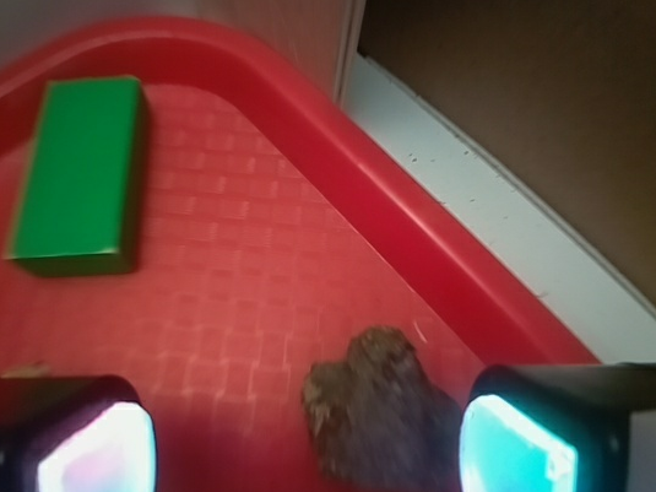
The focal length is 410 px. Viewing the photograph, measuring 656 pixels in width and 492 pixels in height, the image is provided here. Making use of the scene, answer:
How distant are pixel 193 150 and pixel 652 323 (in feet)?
0.534

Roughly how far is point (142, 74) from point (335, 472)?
0.136 metres

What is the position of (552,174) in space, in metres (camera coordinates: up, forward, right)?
(0.023, 0.136, 0.074)

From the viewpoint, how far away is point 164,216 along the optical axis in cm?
12.0

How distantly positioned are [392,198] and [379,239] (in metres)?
0.014

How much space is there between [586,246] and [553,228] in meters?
0.013

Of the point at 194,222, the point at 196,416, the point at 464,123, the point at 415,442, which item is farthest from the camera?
the point at 464,123

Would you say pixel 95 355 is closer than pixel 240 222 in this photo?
Yes

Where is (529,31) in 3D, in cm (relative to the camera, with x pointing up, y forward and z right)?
(6.0, 11.3, 5.6)

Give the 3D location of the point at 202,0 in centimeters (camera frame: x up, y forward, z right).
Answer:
(8.9, 14.1, -4.5)

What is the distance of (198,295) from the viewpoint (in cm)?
11.2

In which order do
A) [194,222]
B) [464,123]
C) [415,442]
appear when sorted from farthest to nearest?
[464,123] → [194,222] → [415,442]

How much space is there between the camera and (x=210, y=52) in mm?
131

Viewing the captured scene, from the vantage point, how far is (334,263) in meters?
0.121

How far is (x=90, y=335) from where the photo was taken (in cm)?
10.3

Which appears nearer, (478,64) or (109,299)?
(109,299)

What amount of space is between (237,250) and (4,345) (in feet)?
0.228

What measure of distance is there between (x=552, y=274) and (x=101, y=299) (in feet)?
0.458

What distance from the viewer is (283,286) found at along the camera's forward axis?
11.6 centimetres

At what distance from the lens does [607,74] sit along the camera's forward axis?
0.343 feet

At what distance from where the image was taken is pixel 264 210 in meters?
0.126

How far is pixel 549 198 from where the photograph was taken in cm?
14.2
